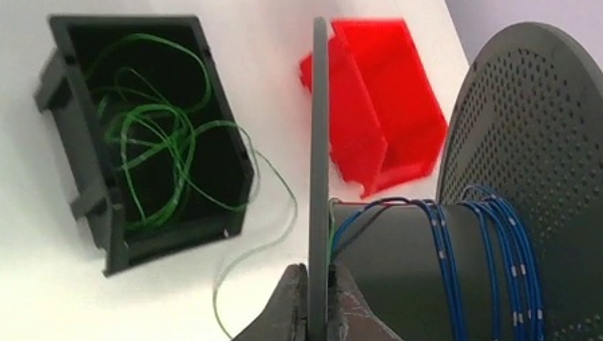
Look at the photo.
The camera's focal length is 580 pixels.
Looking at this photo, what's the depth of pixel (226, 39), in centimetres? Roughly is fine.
~60 cm
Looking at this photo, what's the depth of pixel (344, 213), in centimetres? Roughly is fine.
~18 cm
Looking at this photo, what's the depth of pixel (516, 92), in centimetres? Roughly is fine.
~18 cm
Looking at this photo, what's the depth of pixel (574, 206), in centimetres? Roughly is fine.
~14 cm
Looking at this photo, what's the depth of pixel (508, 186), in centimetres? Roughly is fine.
~18 cm
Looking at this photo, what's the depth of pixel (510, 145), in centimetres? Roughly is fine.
~18 cm
